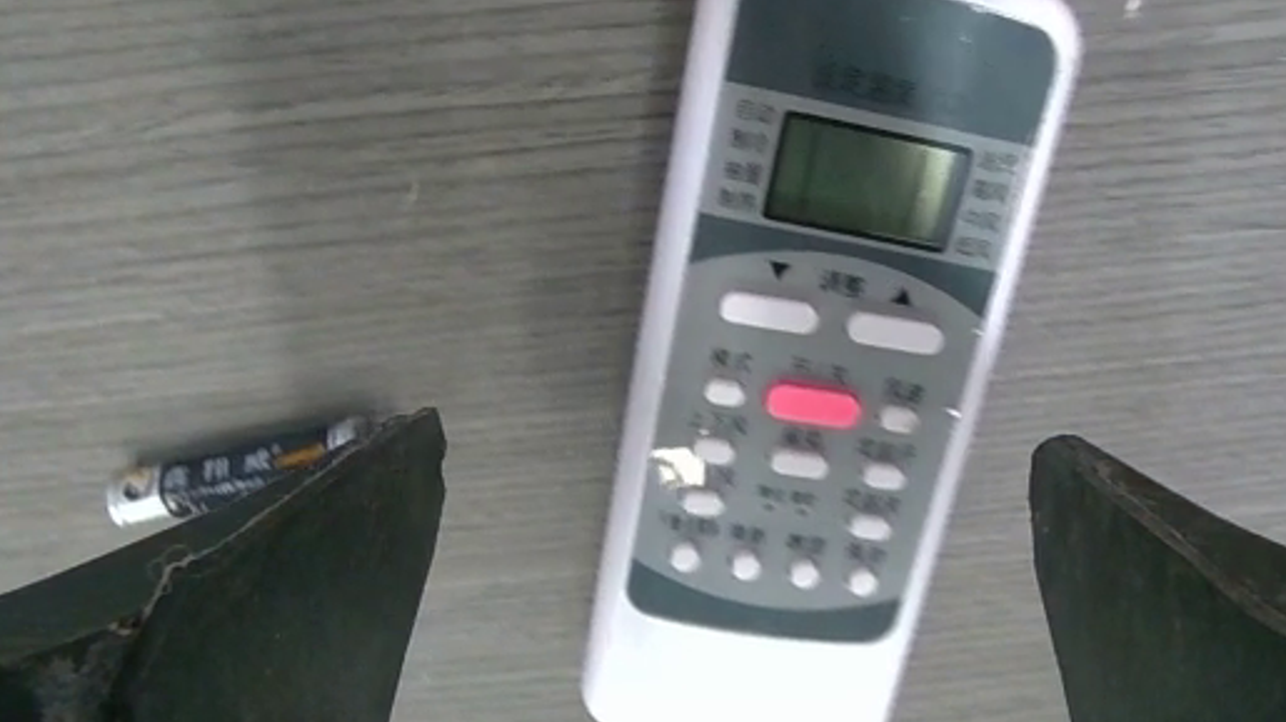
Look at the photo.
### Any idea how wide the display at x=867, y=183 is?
I'd say 15 mm.

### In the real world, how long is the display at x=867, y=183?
It's about 27 mm long.

